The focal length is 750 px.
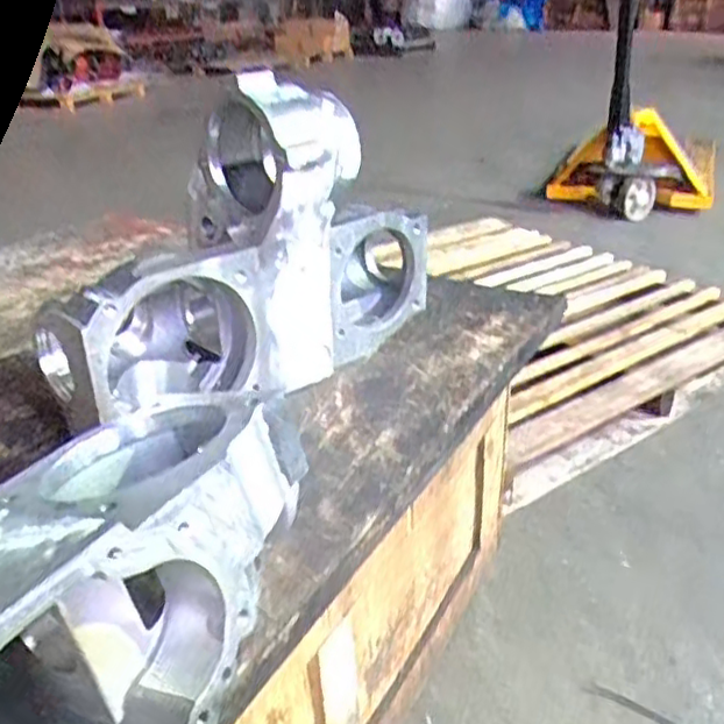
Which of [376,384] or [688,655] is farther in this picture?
[688,655]

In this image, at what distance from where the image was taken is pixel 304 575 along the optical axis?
1.958 ft

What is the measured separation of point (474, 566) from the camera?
1.298 meters

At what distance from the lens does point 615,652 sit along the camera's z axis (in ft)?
3.960

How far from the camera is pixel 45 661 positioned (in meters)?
0.456

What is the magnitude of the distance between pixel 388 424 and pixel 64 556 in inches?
18.79

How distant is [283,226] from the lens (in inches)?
29.54

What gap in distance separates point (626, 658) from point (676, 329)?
1.195 m

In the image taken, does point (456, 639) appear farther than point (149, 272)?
Yes

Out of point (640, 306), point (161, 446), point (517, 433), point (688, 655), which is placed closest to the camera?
point (161, 446)

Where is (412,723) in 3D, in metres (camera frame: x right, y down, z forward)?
(0.071, 0.509, 1.054)

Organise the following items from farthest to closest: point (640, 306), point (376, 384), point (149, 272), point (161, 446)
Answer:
point (640, 306) → point (376, 384) → point (149, 272) → point (161, 446)

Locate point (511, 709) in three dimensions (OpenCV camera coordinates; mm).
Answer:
(222, 516, 1110)

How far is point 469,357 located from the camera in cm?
95.2

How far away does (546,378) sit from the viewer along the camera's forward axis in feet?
6.015

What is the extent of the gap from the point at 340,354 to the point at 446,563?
471 millimetres

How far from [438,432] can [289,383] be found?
8.42 inches

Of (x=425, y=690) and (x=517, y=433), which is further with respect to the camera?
(x=517, y=433)

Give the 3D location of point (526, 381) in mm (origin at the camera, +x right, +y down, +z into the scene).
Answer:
(395, 46, 1792)

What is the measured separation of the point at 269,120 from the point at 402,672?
784 mm

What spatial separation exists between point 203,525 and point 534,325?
29.77 inches

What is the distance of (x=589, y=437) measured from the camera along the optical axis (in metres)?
1.679

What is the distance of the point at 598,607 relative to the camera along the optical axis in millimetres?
1297
